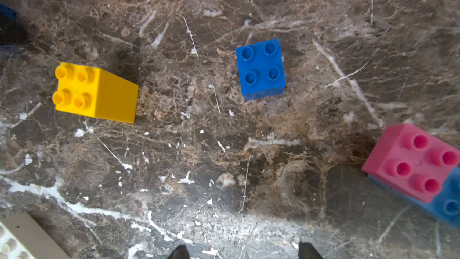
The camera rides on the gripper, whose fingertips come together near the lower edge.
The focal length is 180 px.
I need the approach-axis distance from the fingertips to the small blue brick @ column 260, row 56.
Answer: 8.0 centimetres or so.
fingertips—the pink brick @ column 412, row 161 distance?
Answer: Around 10.5 centimetres to the pink brick @ column 412, row 161.
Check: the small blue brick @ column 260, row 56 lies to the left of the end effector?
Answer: No
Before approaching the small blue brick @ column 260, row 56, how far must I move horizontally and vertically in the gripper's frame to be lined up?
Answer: It's 1.0 centimetres right and 8.6 centimetres up.
